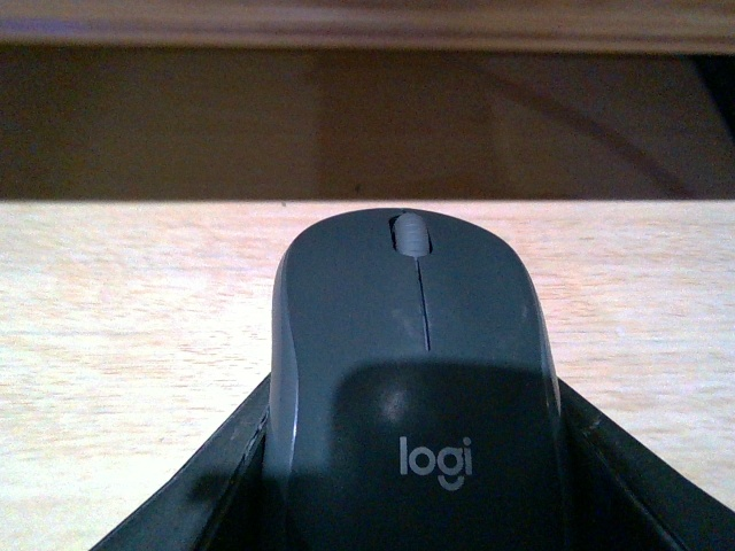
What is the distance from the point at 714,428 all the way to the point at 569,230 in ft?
0.218

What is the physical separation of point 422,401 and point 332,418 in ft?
0.049

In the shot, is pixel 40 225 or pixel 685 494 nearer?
pixel 685 494

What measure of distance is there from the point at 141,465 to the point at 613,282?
0.137m

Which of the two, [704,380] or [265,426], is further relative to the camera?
[704,380]

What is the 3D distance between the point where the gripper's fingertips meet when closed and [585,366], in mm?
56

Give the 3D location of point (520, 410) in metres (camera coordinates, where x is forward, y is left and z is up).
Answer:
(0.078, -0.026, -0.022)

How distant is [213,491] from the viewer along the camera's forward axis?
6.4 cm

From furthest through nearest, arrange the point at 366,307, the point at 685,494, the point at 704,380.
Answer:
1. the point at 704,380
2. the point at 366,307
3. the point at 685,494

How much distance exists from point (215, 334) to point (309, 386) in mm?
54

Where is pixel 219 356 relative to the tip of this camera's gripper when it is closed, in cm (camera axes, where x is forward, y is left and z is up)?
(1.8, 4.6, 0.3)

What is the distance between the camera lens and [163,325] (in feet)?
0.400

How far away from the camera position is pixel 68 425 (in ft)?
0.356

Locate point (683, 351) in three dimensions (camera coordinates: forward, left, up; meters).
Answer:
(0.126, -0.088, -0.020)

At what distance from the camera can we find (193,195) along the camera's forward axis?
0.142 meters

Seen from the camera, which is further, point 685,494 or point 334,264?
point 334,264

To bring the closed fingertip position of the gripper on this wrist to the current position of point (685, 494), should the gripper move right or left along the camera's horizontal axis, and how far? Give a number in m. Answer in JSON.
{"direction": "right", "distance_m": 0.037}

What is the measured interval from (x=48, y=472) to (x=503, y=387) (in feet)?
0.336

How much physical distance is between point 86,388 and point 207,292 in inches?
1.48

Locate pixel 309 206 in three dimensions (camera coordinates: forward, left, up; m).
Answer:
(0.143, 0.018, 0.023)

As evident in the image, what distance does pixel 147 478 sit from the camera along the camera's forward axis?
104 millimetres

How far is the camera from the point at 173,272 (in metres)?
0.129

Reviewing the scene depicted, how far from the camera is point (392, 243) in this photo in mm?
96

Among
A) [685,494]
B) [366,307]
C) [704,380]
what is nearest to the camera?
[685,494]

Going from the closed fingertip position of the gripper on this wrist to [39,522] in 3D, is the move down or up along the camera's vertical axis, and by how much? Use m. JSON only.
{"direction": "down", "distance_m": 0.030}

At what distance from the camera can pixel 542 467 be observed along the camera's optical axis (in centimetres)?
7.5

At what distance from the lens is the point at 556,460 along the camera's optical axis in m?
0.076
